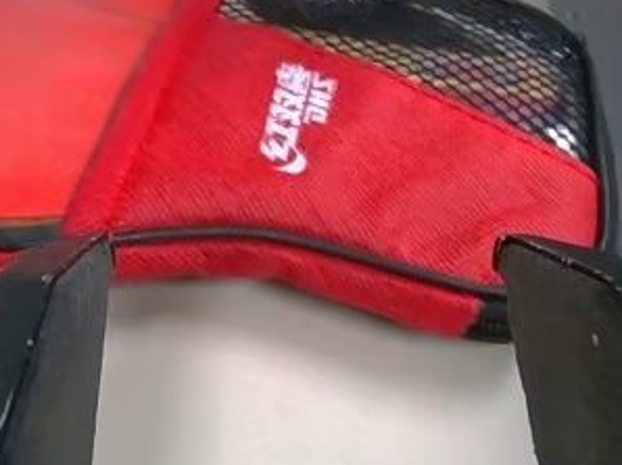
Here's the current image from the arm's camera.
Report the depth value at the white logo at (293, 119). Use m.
Roughly 0.191 m
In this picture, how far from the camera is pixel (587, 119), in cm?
Roughly 21.5 cm
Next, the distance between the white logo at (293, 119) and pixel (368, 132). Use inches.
Roughly 0.7 in
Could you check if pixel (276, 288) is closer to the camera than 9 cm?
No
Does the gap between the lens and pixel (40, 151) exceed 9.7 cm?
Yes
